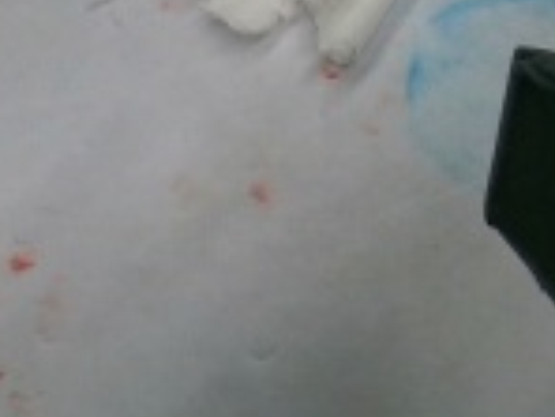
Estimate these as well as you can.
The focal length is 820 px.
The distance from the camera to pixel 275,69 is 16 centimetres.
Of pixel 69,403 and pixel 65,182, the one with the larger depth is pixel 65,182.
The depth of pixel 515,216 is 10 centimetres.
Pixel 283,77 lies at roughly 16 centimetres from the camera.
In this image, the depth of pixel 249,43 is roughly 17 centimetres.
Pixel 526,234 is at a depth of 10 centimetres.
The vector from pixel 69,403 to pixel 283,77 has a length of 7 centimetres.
